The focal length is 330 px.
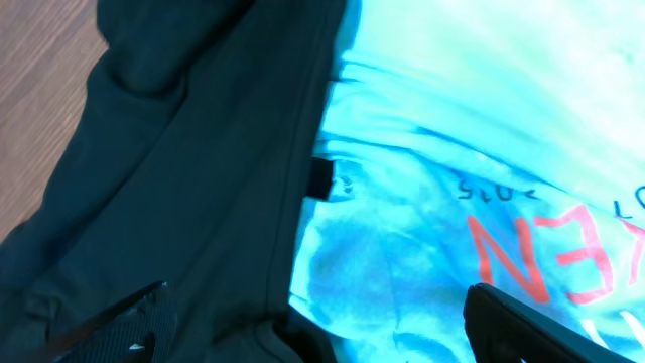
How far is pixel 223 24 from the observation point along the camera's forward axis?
235 millimetres

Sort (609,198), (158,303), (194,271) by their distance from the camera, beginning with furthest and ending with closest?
(194,271) > (609,198) > (158,303)

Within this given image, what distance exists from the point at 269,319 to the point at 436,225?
0.129 meters

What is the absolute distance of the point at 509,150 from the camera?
0.653 ft

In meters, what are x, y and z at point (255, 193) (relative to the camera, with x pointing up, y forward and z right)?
(-0.009, 0.229, -0.045)

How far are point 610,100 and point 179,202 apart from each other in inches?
11.29

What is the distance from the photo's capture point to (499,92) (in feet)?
0.669

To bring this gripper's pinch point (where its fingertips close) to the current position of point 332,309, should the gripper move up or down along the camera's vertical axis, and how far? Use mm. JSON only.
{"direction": "down", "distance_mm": 42}

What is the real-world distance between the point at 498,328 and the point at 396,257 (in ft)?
0.417

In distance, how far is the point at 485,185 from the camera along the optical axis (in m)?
0.205

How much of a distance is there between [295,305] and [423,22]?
198 millimetres

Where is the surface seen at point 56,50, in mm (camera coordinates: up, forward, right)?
(114, 285, -232)

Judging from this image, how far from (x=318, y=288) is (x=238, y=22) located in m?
0.192

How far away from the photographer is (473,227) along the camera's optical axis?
0.204 metres

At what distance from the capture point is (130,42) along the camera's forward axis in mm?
244

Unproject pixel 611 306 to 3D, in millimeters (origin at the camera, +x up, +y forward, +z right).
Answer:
(-75, 195, 175)

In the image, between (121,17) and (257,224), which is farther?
(121,17)

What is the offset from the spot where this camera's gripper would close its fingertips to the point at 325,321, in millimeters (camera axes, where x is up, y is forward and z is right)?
(-49, 100, 3)

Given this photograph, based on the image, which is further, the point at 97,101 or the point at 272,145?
the point at 97,101

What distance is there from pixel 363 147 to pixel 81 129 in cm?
22.0

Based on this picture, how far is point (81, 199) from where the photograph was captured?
0.255m

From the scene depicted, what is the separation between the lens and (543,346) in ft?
0.208

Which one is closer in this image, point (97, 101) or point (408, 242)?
point (408, 242)

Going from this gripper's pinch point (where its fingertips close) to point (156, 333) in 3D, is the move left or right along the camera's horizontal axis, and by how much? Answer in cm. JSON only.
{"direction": "left", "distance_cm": 4.3}

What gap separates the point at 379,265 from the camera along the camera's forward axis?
0.664ft

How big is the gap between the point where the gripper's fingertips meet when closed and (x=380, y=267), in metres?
0.115

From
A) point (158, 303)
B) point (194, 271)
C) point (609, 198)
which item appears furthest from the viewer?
point (194, 271)
